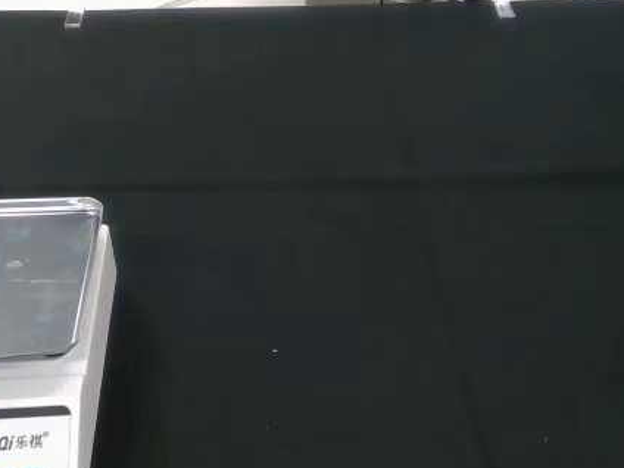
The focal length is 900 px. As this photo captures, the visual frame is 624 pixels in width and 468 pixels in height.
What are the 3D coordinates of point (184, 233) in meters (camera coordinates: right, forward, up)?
(-0.108, 0.757, 0.001)

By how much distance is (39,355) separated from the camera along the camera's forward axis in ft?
1.868

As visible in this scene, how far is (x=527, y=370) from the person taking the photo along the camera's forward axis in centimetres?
65.8

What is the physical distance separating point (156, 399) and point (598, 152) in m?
0.486

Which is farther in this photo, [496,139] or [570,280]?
[496,139]

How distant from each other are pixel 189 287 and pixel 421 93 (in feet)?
1.189

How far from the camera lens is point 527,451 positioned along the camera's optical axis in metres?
0.606

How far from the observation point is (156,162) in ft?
2.721

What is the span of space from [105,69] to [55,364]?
1.516 ft

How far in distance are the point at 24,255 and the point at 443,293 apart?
32.0 cm

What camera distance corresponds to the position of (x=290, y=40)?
1009mm

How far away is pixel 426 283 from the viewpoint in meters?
0.720

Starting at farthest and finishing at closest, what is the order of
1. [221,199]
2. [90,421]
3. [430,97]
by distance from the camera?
1. [430,97]
2. [221,199]
3. [90,421]

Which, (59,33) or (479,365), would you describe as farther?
(59,33)

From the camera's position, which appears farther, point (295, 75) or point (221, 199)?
point (295, 75)

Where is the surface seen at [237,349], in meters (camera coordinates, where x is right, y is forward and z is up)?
(-0.055, 0.661, -0.085)

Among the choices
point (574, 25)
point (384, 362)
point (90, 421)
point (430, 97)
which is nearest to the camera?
point (90, 421)

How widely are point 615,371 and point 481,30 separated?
0.506 meters

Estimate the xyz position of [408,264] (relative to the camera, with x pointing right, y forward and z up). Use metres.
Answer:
(0.078, 0.736, -0.025)

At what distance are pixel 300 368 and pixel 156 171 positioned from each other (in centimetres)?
26.6

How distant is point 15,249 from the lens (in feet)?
2.103

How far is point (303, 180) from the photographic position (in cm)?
81.6

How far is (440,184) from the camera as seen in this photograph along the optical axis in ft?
2.681
